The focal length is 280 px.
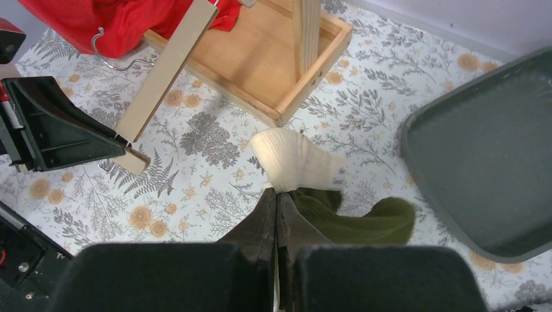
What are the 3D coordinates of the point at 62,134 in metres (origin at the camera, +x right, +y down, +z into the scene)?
(-0.243, -0.028, 0.314)

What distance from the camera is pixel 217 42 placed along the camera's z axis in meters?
0.59

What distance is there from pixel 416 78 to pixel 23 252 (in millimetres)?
776

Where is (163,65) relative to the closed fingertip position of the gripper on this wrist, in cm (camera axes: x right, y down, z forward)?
(-13.2, -12.7, 17.6)

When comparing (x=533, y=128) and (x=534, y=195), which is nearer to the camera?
(x=534, y=195)

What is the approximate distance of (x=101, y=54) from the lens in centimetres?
57.0

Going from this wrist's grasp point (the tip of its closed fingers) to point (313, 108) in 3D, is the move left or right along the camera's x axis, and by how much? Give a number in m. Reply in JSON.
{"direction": "right", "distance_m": 0.067}

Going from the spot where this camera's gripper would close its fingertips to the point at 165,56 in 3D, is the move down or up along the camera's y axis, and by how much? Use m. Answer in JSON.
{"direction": "up", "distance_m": 0.136}

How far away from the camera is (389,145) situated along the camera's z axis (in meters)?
0.50

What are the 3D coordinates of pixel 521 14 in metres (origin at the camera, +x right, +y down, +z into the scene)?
(0.420, -0.251, 0.483)

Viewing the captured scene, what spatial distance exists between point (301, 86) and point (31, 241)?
0.55 metres

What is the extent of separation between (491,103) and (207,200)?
0.54 metres

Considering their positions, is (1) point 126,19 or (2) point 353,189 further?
(1) point 126,19

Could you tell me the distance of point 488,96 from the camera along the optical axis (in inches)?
20.00

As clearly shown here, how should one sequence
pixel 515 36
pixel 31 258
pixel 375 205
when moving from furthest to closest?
1. pixel 515 36
2. pixel 31 258
3. pixel 375 205

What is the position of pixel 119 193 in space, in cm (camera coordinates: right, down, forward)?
(-29.3, 6.2, 51.6)

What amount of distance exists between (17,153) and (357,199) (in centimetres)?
45.4

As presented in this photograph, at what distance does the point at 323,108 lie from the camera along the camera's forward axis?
1.749 ft

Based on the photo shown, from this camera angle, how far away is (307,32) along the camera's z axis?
0.41m

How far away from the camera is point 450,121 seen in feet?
1.64

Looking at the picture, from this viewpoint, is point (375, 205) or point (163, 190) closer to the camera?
point (375, 205)

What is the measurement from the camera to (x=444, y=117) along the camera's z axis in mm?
503

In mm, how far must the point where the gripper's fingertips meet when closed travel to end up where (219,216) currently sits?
364

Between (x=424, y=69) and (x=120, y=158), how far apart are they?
54.1cm

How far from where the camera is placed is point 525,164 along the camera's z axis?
0.47 meters

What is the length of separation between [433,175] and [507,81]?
227mm

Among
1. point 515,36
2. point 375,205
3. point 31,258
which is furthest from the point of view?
point 515,36
